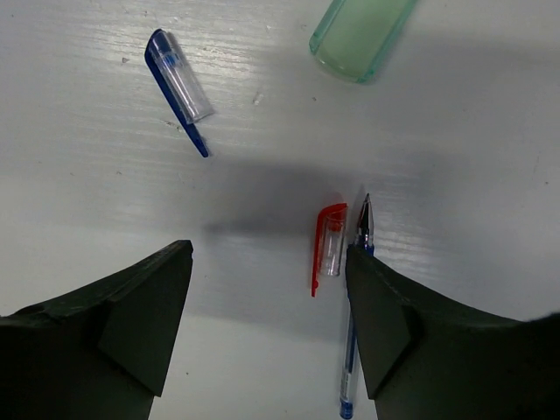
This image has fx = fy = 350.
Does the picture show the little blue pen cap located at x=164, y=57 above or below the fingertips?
Above.
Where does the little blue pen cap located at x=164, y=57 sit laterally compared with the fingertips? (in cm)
Left by 3.9 cm.
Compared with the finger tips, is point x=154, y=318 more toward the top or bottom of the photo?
Bottom.
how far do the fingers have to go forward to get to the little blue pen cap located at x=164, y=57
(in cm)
4.8 cm.
